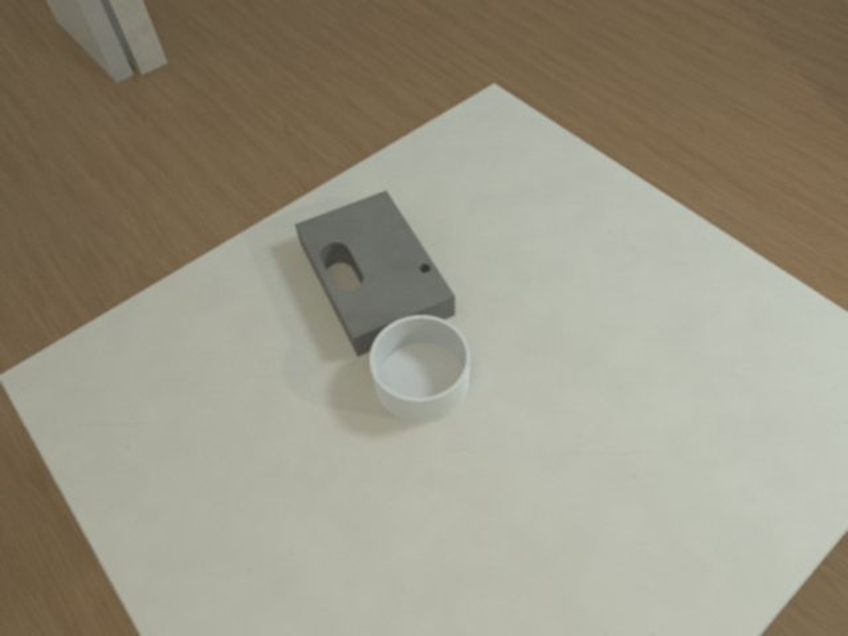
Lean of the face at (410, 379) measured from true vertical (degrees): 90 degrees
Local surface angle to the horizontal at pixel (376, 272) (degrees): 0 degrees
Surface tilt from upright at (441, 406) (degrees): 1 degree
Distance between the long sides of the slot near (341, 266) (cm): 3.7 cm
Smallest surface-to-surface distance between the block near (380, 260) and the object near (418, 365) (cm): 1.0 cm
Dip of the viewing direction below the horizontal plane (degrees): 55 degrees
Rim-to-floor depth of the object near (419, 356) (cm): 4.9 cm
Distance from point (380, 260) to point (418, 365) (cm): 14.0 cm
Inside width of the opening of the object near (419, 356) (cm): 10.1 cm
